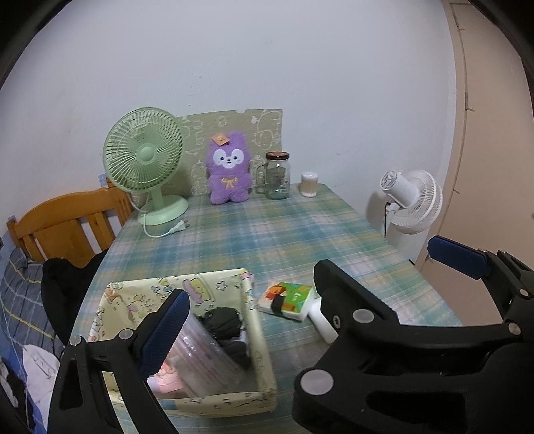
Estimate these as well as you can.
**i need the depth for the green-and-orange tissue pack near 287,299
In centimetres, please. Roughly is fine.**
28cm.

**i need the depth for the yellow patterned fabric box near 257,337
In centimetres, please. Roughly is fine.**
17cm.

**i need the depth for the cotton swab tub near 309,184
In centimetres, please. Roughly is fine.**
64cm.

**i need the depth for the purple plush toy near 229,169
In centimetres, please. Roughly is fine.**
58cm.

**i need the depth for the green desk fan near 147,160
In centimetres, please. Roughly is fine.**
40cm.

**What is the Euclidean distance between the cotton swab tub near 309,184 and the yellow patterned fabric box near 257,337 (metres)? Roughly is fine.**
0.55m.

